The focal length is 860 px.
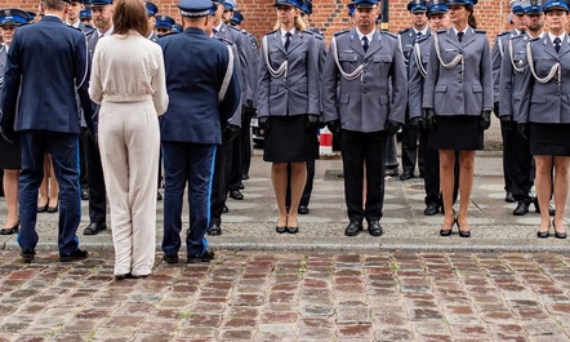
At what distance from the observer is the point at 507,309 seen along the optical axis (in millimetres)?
5761

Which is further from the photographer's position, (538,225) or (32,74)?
(538,225)

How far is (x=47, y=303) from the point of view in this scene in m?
5.92

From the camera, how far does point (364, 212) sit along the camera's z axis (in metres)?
8.17

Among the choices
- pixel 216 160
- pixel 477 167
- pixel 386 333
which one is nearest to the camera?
pixel 386 333

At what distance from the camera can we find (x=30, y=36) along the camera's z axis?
6843 millimetres

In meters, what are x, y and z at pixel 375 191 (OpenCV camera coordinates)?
(0.85, 0.19, 8.13)

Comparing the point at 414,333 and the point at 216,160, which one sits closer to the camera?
the point at 414,333

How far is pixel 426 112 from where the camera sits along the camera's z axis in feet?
26.7

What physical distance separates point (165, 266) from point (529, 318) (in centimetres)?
291

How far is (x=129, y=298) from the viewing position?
603 centimetres

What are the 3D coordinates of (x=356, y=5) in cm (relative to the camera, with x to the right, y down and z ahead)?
(67, -154, 798)

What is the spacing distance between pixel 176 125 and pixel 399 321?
2503 mm

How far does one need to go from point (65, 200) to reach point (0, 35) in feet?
11.9

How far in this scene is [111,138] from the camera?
21.7ft

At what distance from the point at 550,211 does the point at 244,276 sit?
12.6ft

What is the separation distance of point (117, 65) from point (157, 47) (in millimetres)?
343

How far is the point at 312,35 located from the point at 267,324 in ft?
12.0

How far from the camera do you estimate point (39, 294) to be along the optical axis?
6.15 metres

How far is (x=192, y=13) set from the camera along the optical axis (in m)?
6.91

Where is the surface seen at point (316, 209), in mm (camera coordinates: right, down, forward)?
(341, 414, 9352)

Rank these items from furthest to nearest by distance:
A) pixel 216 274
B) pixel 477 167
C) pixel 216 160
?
1. pixel 477 167
2. pixel 216 160
3. pixel 216 274

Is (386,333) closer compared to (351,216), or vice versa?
(386,333)
